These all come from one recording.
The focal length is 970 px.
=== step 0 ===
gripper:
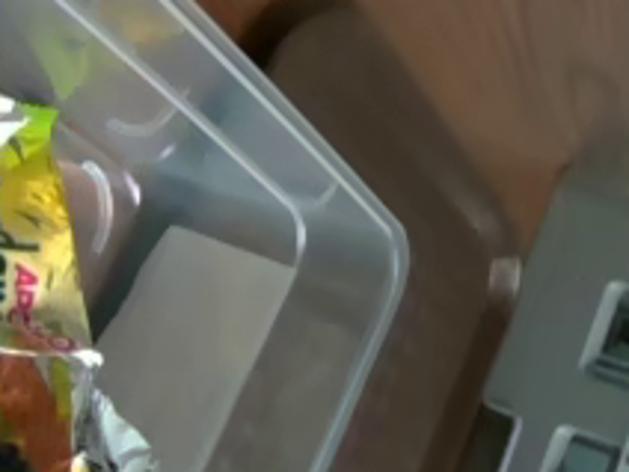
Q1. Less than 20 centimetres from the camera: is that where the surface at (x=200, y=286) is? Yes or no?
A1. no

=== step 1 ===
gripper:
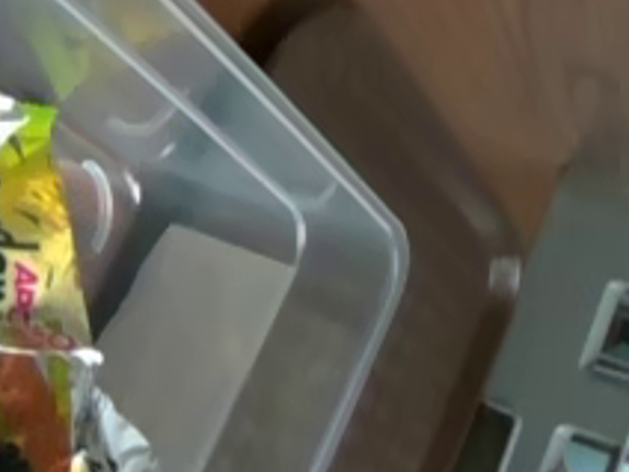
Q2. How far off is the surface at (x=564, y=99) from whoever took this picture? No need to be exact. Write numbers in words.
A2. sixty-two centimetres

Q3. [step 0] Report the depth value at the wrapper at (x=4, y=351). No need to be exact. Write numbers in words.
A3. twenty-two centimetres

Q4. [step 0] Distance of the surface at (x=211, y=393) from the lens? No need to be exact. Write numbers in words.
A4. thirty centimetres

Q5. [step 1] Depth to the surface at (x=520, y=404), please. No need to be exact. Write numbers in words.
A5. fifty-nine centimetres

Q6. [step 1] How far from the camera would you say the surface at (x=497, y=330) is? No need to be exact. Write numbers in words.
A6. sixty centimetres

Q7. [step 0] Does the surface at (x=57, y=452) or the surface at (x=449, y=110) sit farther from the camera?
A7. the surface at (x=449, y=110)

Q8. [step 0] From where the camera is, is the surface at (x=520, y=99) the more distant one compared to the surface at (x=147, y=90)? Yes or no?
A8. yes

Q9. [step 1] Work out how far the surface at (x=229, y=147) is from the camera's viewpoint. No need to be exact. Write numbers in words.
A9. twenty-six centimetres

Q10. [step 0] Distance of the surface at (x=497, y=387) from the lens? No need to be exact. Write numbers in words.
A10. sixty-one centimetres

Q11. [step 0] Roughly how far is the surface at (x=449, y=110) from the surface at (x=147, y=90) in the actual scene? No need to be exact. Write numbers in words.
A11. twenty-six centimetres

